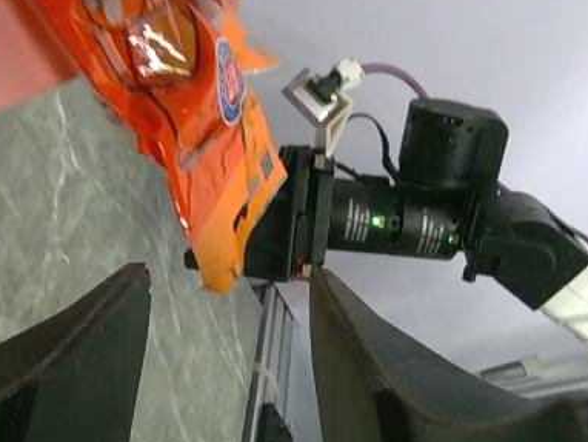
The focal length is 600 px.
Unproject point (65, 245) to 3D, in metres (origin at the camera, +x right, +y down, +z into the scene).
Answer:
(-0.168, 0.018, 0.432)

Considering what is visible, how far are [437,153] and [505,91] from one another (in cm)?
29.1

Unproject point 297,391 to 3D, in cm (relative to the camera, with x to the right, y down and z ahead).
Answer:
(0.4, 22.1, 78.7)

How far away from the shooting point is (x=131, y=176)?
55.7 cm

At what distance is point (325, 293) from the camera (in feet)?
0.400

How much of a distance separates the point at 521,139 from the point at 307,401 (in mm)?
424

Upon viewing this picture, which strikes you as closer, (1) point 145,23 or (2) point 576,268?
(1) point 145,23

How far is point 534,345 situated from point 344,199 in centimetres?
58.8

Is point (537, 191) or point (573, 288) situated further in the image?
point (537, 191)

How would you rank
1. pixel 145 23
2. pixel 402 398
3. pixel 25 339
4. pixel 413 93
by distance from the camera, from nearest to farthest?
pixel 402 398 → pixel 25 339 → pixel 145 23 → pixel 413 93

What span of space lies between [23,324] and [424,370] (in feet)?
1.125

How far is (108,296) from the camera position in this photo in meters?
0.115

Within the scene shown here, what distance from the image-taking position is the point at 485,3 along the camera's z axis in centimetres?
62.2

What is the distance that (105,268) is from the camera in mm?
473

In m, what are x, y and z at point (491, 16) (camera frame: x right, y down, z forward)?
(0.203, -0.211, 0.628)

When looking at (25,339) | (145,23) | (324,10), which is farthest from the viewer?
(324,10)

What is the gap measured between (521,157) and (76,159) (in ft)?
1.646

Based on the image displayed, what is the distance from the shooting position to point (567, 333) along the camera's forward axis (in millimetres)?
886

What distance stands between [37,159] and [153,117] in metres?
0.317

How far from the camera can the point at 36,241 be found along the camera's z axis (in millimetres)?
404

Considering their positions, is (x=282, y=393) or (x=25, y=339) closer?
(x=25, y=339)

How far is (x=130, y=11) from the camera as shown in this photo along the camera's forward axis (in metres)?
0.142

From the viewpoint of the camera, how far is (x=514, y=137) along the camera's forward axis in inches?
27.75
